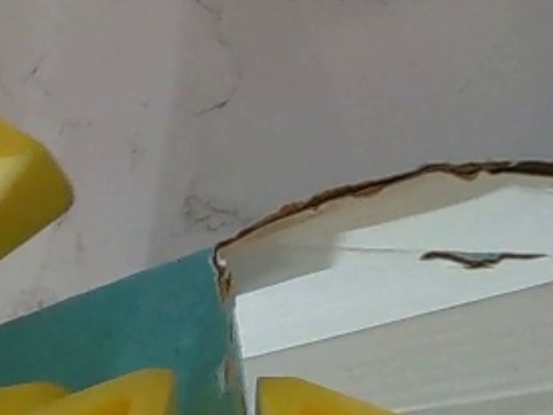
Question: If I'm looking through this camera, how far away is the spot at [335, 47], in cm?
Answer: It's about 24.2 centimeters away.

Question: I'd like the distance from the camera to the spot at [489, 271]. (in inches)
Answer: Somewhere near 8.4 inches.

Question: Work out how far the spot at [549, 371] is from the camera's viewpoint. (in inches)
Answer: Depth: 8.0 inches.

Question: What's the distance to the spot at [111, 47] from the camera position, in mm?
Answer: I'd estimate 320 millimeters.

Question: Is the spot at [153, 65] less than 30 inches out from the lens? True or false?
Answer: true

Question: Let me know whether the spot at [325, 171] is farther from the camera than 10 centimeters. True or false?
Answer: true

